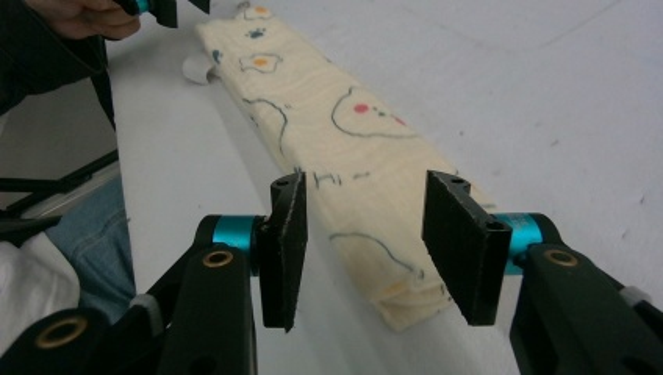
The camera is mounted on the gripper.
Which one is less deep in the scene, the surface at (x=260, y=27) or the surface at (x=280, y=202)? surface at (x=280, y=202)
between the surface at (x=652, y=174) and the surface at (x=607, y=66) which is further from camera surface at (x=607, y=66)
Any idea how far the surface at (x=365, y=307) is from the surface at (x=143, y=161) in millimeters? A rough figure will do. Just the number. 209
depth of the surface at (x=143, y=161)
Answer in millimeters. A rough figure will do. Just the number. 260
